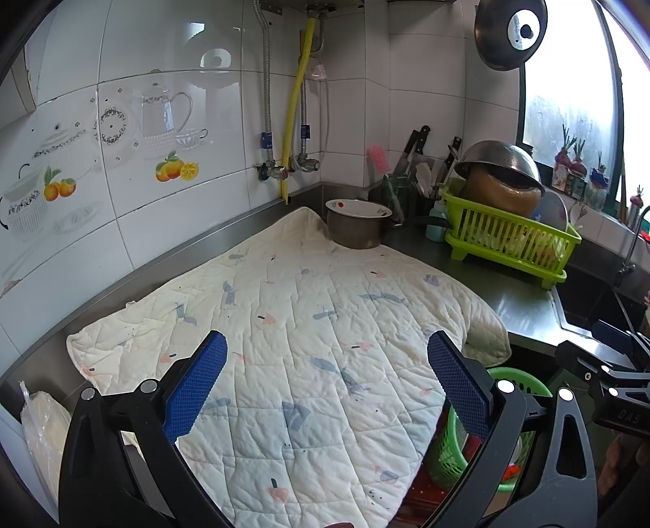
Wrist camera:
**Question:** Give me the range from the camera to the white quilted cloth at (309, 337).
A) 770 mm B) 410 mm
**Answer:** B) 410 mm

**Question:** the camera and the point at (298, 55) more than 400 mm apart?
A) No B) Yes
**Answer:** B) Yes

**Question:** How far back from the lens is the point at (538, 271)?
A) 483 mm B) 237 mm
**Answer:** A) 483 mm

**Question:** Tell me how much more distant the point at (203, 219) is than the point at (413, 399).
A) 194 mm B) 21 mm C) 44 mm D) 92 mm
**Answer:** A) 194 mm

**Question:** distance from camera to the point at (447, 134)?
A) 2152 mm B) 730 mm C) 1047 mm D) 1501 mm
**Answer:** B) 730 mm

